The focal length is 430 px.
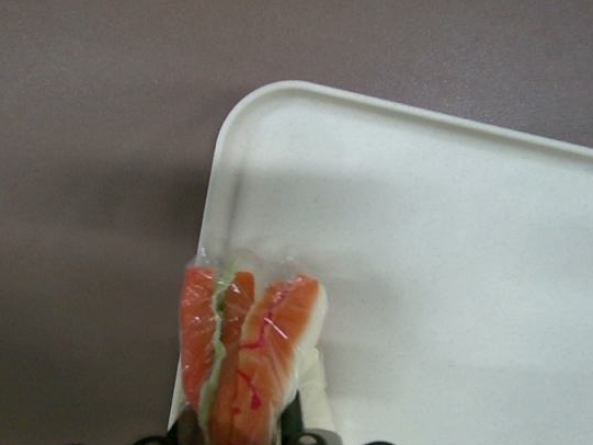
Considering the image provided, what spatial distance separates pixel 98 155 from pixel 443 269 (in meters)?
0.180

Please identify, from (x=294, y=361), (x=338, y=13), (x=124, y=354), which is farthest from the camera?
(x=124, y=354)

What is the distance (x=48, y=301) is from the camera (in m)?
0.230

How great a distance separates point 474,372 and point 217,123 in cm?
17.7

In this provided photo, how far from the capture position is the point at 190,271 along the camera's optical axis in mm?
160

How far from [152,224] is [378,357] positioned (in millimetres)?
134

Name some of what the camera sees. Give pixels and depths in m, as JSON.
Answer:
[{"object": "sandwich", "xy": [243, 380], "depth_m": 0.124}]

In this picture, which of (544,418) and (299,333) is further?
(544,418)

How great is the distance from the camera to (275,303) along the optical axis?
147mm

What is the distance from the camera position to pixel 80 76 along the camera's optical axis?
8.30 inches

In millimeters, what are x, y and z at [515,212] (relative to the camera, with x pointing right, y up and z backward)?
(103, 5, -197)

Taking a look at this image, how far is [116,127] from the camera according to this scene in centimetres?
21.2

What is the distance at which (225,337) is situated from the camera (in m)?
0.139

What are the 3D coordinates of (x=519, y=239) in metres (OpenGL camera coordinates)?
(0.105, -0.008, -0.199)

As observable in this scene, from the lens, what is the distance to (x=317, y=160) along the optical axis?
0.668ft

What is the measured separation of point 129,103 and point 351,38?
110 mm

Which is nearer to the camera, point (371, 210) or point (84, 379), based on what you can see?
point (371, 210)

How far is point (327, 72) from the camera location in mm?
199
